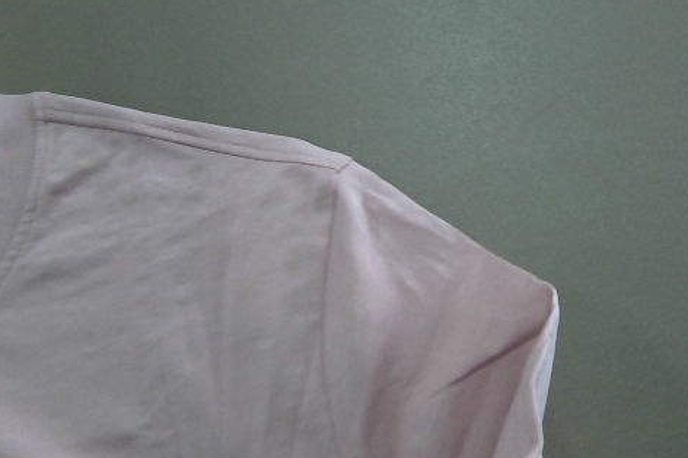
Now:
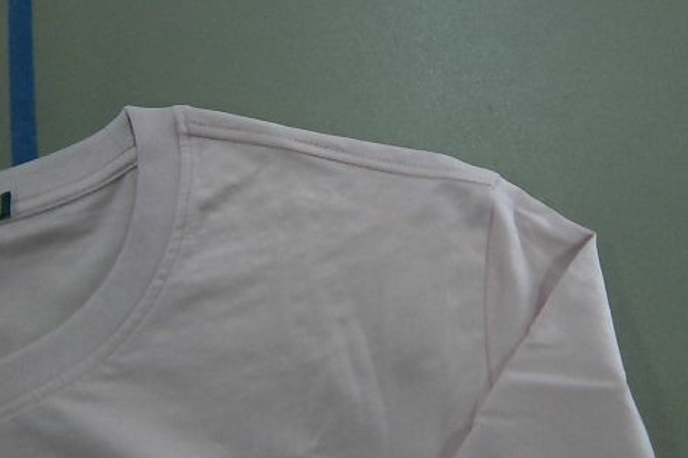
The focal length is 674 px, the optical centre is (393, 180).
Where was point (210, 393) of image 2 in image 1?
[48, 370]
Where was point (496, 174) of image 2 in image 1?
[347, 157]
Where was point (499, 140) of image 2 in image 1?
[354, 124]
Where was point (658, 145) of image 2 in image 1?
[514, 127]
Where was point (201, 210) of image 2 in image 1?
[53, 194]
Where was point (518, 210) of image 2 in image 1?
[367, 193]
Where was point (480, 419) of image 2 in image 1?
[309, 397]
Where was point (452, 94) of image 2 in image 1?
[312, 77]
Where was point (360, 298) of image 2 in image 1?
[202, 279]
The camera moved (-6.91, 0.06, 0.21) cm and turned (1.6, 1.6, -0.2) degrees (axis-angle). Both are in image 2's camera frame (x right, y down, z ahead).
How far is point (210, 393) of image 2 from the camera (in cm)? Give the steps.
In image 1: (48, 370)
Lens distortion: small
Corrected for the turn = (48, 370) rotated by (-1.6, -1.6, 0.2) degrees = (20, 392)
Shift in x = 20 - 210 = -190 px
Pixels from centre = 20 - 393 = -373 px
Depth = (focal length * move right - pixels from centre * move ahead) / shift = (674 * (-6.91) - (-373) * 0.21) / (-190) = (-4657.34 - (-78.33)) / (-190) = -4579.01 / (-190) = 24.1 cm
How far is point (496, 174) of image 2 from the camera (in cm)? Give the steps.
In image 1: (347, 157)
Lens distortion: small
Corrected for the turn = (347, 157) rotated by (-1.6, -1.6, 0.2) degrees = (328, 176)
Shift in x = 328 - 496 = -168 px
Pixels from centre = 328 - 393 = -65 px
Depth = (focal length * move right - pixels from centre * move ahead) / shift = (674 * (-6.91) - (-65) * 0.21) / (-168) = (-4657.34 - (-13.65)) / (-168) = -4643.69 / (-168) = 27.6 cm
